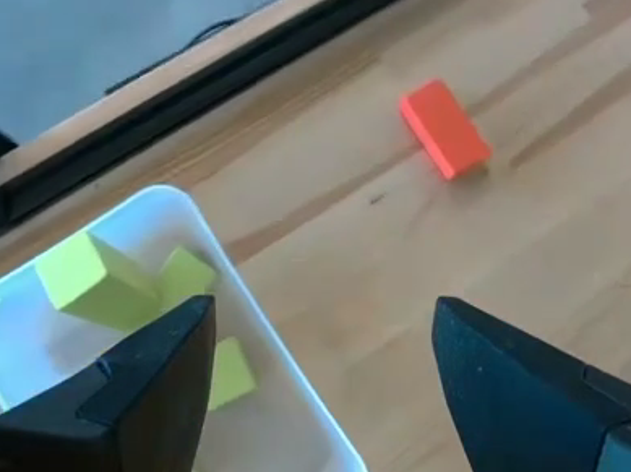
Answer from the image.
1. If this photo were flipped top-to-bottom, would the yellow-green cube block at x=99, y=289 appear to the right or left of the red bar block at x=435, y=115?
Left
2. After a horizontal flip of this photo, the gripper would be on which side of the red bar block at x=435, y=115: right or left?
Right
